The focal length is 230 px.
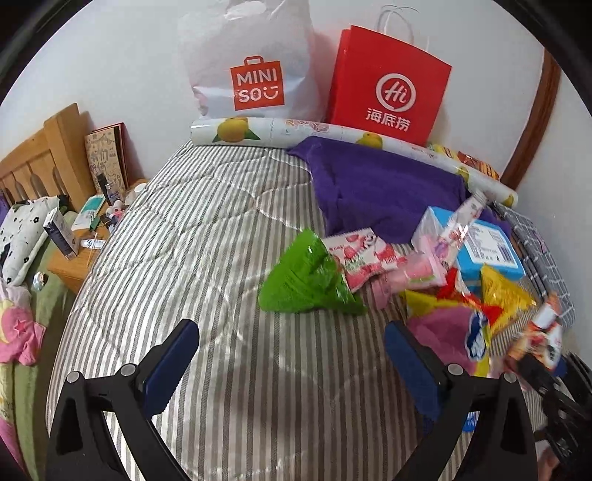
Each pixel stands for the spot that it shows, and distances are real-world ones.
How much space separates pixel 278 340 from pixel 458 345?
0.408ft

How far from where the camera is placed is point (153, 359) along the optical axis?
0.070 metres

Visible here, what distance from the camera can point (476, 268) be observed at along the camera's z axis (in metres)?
0.164

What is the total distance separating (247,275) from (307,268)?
6.9 cm

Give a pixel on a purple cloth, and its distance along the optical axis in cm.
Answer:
(381, 192), 31.9 cm

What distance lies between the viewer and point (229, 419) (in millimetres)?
119

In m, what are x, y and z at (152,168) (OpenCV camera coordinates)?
(-0.429, -0.274, 0.568)

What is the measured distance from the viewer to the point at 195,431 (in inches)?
4.25

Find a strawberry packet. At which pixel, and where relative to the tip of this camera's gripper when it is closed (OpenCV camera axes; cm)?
(359, 259), offset (5.9, -3.3, 6.3)

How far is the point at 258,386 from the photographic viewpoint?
13.7 cm

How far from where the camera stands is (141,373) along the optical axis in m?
0.061

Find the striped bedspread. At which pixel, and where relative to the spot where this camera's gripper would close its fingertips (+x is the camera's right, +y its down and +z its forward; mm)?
(207, 259), offset (-79, -33, 74)

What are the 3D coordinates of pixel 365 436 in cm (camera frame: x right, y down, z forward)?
(5.2, 12.6, 11.7)

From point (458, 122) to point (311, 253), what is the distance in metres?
0.649

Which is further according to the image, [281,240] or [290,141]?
[290,141]

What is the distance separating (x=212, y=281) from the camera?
189 mm

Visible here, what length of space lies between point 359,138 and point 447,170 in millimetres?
216

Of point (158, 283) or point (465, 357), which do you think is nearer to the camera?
point (465, 357)

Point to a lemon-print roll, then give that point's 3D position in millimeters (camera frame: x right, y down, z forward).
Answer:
[266,129], at (-42, -218, 344)

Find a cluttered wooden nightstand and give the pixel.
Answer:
(85,236)

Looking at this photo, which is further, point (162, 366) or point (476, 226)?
point (476, 226)

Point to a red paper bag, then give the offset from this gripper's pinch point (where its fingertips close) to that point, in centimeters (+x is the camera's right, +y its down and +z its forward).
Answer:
(389, 85), offset (18.5, -36.0, 18.0)

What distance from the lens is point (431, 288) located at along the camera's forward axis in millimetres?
165
